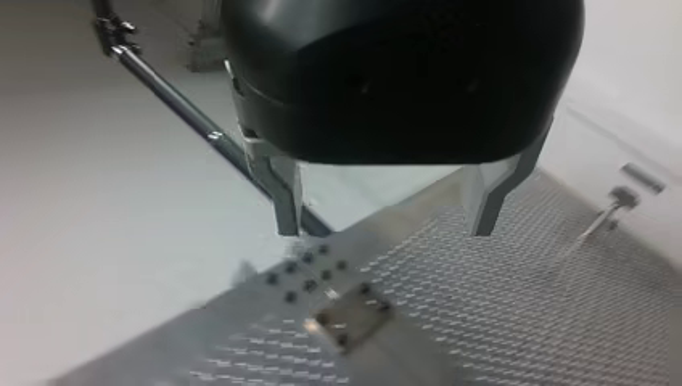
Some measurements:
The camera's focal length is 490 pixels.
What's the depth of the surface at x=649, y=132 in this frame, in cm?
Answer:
Approx. 149 cm
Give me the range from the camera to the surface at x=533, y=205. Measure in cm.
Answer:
Approx. 92 cm
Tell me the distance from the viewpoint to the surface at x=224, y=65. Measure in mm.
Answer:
Approx. 2353 mm
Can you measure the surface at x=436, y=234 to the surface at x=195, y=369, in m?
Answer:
Approx. 0.41 m
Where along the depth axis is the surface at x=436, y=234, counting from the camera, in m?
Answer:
Approx. 0.72 m
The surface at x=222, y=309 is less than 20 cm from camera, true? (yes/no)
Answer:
No
